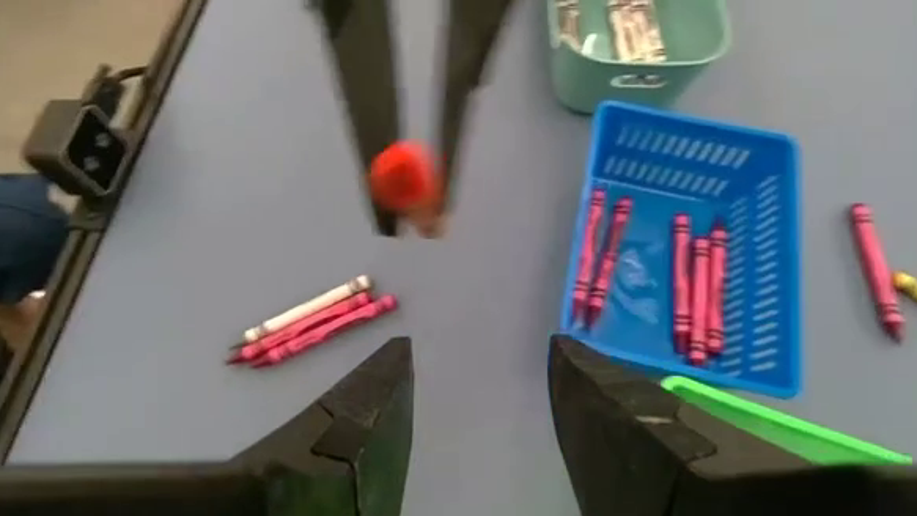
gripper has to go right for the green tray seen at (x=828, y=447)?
Yes
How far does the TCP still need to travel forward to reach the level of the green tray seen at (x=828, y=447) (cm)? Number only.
9.0
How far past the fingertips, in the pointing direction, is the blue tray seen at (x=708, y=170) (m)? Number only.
0.221
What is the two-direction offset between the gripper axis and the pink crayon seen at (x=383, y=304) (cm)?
left: 3.9 / down: 6.3
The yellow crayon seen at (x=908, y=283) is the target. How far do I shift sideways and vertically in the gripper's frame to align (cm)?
right: 27.5 / down: 5.2
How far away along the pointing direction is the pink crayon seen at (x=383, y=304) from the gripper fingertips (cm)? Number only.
18.1
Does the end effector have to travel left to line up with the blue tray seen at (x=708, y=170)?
No
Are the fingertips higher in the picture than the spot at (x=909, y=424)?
Yes
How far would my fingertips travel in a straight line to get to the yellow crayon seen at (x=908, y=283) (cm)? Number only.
33.7
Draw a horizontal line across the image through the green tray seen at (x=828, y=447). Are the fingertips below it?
No
